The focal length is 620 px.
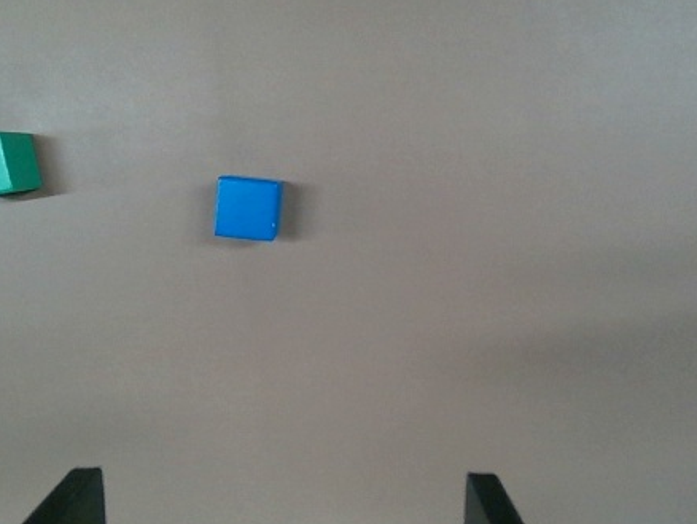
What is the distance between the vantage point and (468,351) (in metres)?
0.571

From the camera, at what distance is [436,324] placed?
0.567 m

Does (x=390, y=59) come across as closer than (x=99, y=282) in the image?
Yes

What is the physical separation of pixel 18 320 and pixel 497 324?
0.447 m

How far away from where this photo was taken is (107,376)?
578 millimetres

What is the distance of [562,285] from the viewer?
561 millimetres

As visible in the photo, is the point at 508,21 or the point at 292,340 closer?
the point at 508,21

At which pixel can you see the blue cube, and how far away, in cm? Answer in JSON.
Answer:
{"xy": [249, 209], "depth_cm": 50.9}

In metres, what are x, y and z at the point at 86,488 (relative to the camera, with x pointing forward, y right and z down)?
(0.141, -0.061, 0.053)

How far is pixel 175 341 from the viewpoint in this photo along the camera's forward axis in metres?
0.572

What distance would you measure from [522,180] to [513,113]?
5.8cm

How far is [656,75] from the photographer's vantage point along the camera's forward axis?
1.737ft

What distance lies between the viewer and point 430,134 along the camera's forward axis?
539 mm

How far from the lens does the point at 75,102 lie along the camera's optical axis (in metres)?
0.535

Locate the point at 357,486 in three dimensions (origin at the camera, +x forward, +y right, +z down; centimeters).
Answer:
(59.5, 0.8, 21.7)

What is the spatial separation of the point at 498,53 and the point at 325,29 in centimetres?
14.9

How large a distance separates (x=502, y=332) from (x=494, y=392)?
5.9cm
